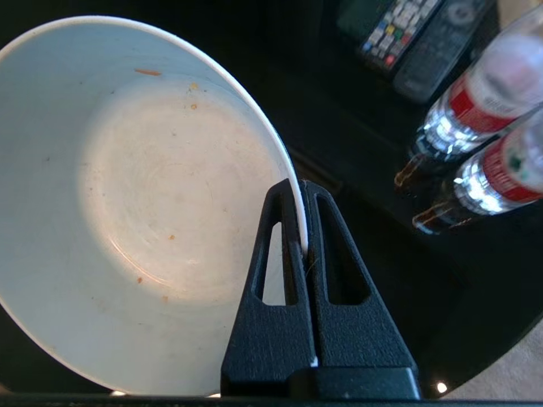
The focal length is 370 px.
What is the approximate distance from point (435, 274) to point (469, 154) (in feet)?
0.442

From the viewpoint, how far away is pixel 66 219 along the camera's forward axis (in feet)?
0.837

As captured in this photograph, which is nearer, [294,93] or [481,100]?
[481,100]

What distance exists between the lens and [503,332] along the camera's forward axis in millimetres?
371

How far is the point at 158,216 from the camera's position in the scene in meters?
0.256

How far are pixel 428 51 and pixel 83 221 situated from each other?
0.420 metres

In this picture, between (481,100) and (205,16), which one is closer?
(481,100)

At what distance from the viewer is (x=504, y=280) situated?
0.386 m

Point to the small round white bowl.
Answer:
(120, 198)

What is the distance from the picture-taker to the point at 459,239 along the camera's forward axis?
0.399m

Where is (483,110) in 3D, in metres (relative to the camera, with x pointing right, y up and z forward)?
(0.185, 0.081, 0.317)

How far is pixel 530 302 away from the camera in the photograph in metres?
0.378

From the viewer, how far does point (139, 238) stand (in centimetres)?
26.8

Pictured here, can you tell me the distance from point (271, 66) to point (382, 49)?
0.138m

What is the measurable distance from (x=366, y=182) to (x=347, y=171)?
2.6 centimetres

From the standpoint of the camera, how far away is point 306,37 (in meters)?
0.470

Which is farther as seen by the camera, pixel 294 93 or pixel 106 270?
pixel 294 93

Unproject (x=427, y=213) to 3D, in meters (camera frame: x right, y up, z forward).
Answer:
(0.174, -0.012, 0.407)
